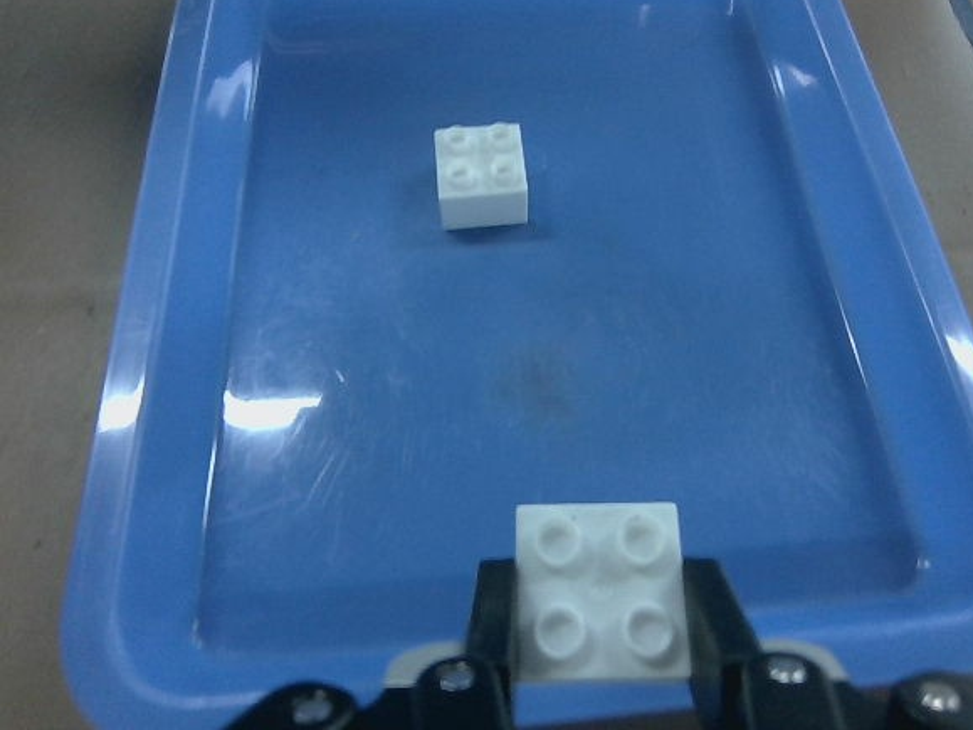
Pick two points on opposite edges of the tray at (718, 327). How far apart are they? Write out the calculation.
Actual size ≈ 26.1 cm
Edge pixels: (116, 325), (968, 325)
Size in the image = 968 - 116 = 852 px
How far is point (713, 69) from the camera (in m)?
0.341
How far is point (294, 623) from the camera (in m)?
0.226
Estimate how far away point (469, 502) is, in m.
0.245
